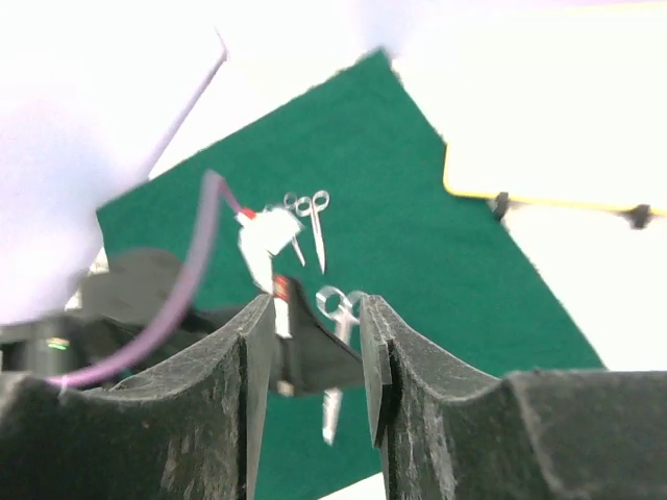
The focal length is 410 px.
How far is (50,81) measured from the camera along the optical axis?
63.2cm

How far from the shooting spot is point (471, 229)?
0.53 m

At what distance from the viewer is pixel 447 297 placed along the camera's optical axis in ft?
1.67

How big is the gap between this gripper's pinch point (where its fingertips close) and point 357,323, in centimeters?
38.9

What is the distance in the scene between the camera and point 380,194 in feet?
1.97

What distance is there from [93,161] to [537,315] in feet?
2.46

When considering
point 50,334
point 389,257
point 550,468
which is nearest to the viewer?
point 550,468

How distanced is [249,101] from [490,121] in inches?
18.71

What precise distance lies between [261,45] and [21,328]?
713 mm

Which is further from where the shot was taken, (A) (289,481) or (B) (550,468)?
(A) (289,481)

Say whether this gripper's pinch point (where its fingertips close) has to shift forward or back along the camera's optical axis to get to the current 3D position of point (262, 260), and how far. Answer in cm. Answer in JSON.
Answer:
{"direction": "forward", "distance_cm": 20.3}

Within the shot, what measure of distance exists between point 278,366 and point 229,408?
248 mm

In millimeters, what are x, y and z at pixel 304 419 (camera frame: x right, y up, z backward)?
(-38, -205, -501)

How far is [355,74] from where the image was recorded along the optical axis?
2.324 ft

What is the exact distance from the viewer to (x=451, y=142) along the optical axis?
1.740 ft

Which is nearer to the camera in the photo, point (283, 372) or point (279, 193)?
point (283, 372)

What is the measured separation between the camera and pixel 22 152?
2.065 feet

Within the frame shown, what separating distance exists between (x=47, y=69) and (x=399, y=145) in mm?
555

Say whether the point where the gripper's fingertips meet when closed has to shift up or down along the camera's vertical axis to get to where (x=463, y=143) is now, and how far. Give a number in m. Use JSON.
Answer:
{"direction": "up", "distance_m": 0.158}

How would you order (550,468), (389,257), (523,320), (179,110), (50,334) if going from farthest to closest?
(179,110)
(389,257)
(523,320)
(50,334)
(550,468)

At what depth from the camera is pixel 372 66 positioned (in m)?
0.70

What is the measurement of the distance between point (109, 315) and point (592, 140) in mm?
512

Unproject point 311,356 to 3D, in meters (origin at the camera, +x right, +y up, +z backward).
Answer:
(-0.021, -0.090, -0.351)

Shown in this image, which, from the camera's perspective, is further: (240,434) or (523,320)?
(523,320)

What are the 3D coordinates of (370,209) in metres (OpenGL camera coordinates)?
(0.051, 0.061, -0.595)

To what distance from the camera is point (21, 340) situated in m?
0.29

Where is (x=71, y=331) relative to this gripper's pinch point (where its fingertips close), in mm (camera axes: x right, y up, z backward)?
(-190, -41, -153)
